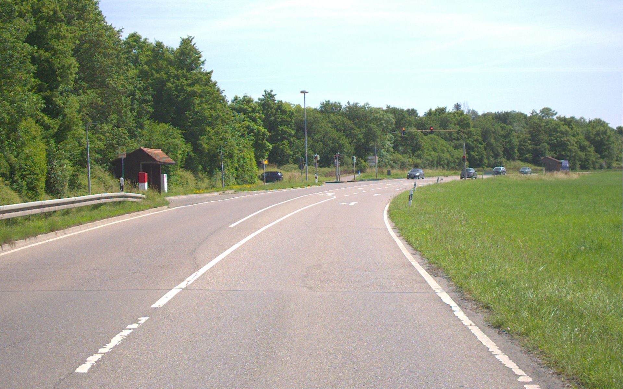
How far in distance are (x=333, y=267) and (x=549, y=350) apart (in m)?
8.92

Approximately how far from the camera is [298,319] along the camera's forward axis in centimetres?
1162

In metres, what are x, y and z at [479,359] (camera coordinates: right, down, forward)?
(1.40, 1.39, 9.18)

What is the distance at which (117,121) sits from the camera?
68835 mm

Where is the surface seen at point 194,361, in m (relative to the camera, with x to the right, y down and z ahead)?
(-0.92, 1.35, 8.88)

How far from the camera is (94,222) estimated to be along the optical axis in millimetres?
31101

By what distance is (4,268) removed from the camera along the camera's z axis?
17896mm

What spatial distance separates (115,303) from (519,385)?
605 cm

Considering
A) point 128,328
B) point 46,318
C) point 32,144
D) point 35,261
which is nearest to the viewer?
point 128,328

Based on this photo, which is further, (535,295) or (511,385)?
(535,295)

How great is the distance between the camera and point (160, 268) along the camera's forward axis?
17.5 meters

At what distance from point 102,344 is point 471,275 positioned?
7056 millimetres

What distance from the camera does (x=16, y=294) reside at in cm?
1379

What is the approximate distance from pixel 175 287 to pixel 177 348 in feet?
16.6

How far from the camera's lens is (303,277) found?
16.4 m

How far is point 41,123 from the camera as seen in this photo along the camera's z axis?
48637mm

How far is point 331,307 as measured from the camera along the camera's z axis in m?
12.6

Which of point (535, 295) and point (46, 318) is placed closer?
point (46, 318)

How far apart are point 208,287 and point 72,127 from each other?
144 feet

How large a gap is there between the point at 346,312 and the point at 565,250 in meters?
8.63

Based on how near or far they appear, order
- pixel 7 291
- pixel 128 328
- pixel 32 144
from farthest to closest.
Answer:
pixel 32 144 → pixel 7 291 → pixel 128 328

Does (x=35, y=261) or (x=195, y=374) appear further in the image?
(x=35, y=261)

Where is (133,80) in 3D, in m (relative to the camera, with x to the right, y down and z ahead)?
(-11.89, -7.43, 75.32)
